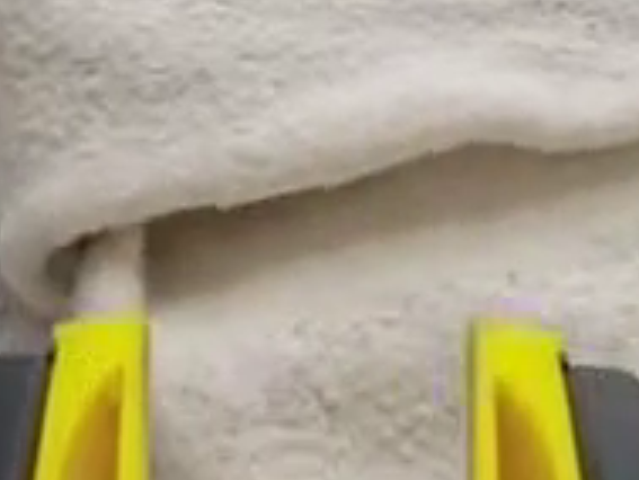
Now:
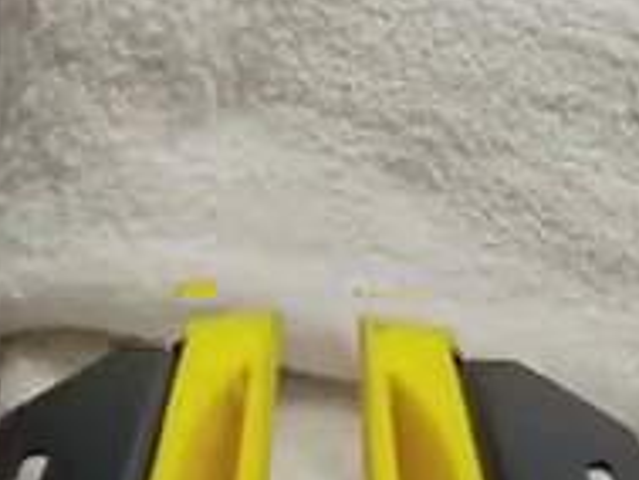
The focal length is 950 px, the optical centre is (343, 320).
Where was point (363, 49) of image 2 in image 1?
out of view
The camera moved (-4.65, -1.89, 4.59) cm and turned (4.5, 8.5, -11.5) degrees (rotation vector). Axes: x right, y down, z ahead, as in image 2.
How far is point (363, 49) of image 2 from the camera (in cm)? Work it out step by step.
Match in image 1: out of view, so can't triangulate
Estimated depth ≈ 25.1 cm
